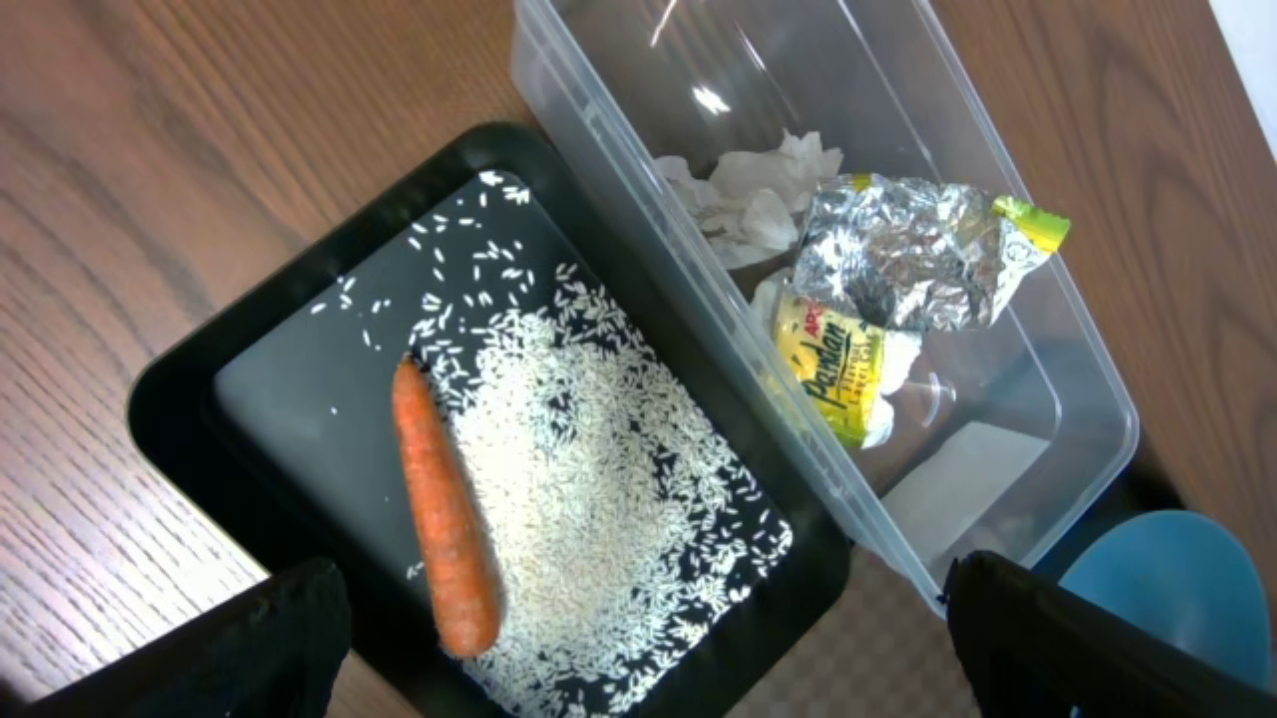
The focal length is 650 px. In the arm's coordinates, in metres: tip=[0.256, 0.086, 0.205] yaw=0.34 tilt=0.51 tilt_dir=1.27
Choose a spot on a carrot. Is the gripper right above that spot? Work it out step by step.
Carrot: at (445, 517)
Going straight down, the gripper lands at: (493, 411)
Gap right in the image ≈ -0.021 m
Gap up in the image ≈ -0.042 m
Image right, in the arm's axes = (cos(yaw), sin(yaw)) = (cos(0.34), sin(0.34)) = (0.943, 0.333)
Image up, in the arm's axes = (-sin(yaw), cos(yaw)) = (-0.333, 0.943)
Move = gap right · image right + gap up · image up = -0.021 · (0.943, 0.333) + (-0.042) · (-0.333, 0.943) = (-0.006, -0.047) m
Goal = tip + move = (0.256, 0.086) + (-0.006, -0.047) = (0.250, 0.039) m
Distance to move = √((-0.006)² + (-0.047)²) = 0.047 m
Lined up (within 0.02 m)? 0.047 ≥ 0.02, so no
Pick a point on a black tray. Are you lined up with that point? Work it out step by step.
Black tray: at (286, 501)
Going straight down, the gripper lands at: (493, 411)
Gap right in the image ≈ -0.086 m
Gap up in the image ≈ -0.037 m
Image right, in the arm's axes = (cos(yaw), sin(yaw)) = (cos(0.34), sin(0.34)) = (0.943, 0.333)
Image up, in the arm's axes = (-sin(yaw), cos(yaw)) = (-0.333, 0.943)
Move = gap right · image right + gap up · image up = -0.086 · (0.943, 0.333) + (-0.037) · (-0.333, 0.943) = (-0.069, -0.064) m
Goal = tip + move = (0.256, 0.086) + (-0.069, -0.064) = (0.187, 0.022) m
Distance to move = √((-0.069)² + (-0.064)²) = 0.094 m
Lined up (within 0.02 m)? 0.094 ≥ 0.02, so no
